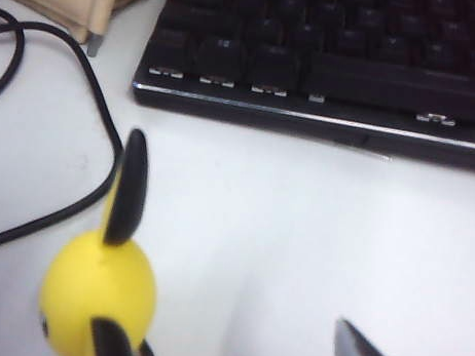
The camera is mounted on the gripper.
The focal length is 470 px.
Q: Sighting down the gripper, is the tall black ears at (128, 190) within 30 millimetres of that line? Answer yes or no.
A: Yes
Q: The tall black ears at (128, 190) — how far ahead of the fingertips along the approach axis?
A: 26 millimetres
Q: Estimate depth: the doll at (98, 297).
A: 108 millimetres
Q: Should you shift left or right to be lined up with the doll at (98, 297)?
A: Left
